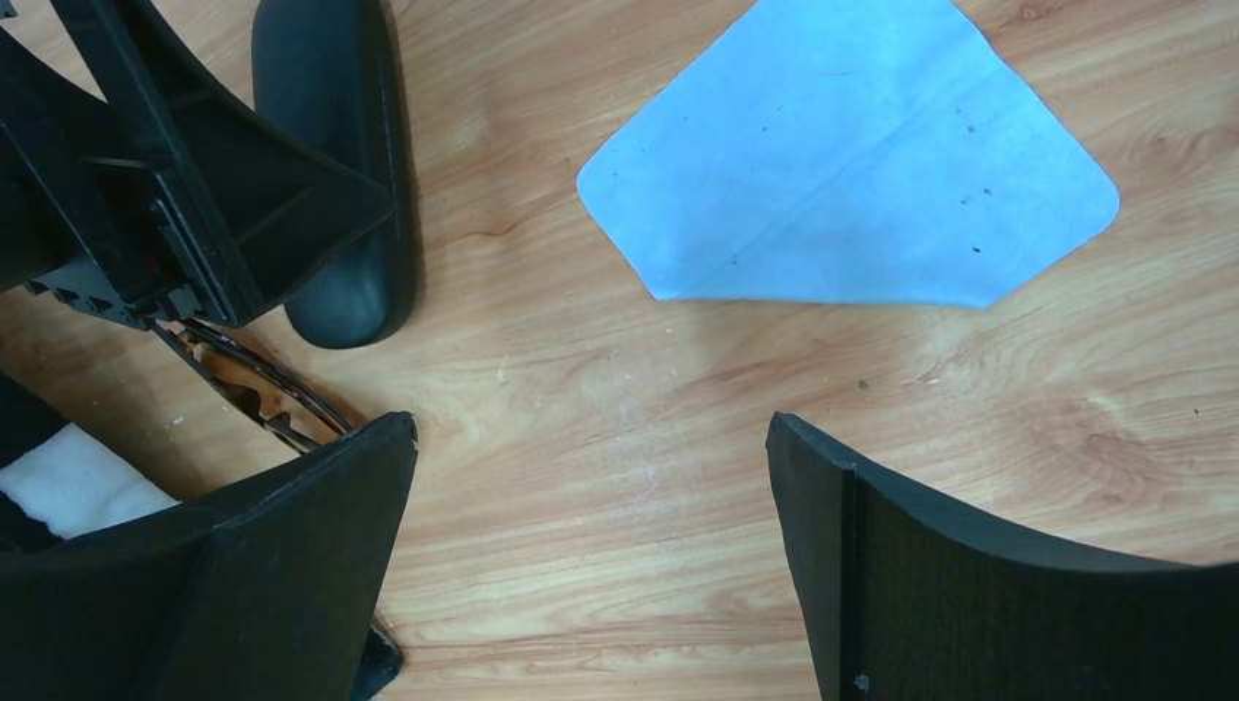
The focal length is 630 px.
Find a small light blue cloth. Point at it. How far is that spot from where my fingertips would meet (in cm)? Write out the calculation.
Where the fingertips would meet: pixel (588, 429), depth ≈ 14.9 cm
Small light blue cloth: pixel (849, 167), depth ≈ 22.1 cm
Forward = object depth - fingertip depth = 22.1 - 14.9 = 7.2 cm
Right of the fingertips ≈ 8.9 cm
Down from the fingertips ≈ -8.3 cm
Total distance = √(forward² + right² + down²) = √(7.2² + 8.9² + (-8.3)²) = 14.1 cm
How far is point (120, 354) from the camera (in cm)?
36.1
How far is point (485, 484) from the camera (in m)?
0.287
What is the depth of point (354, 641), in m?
0.116
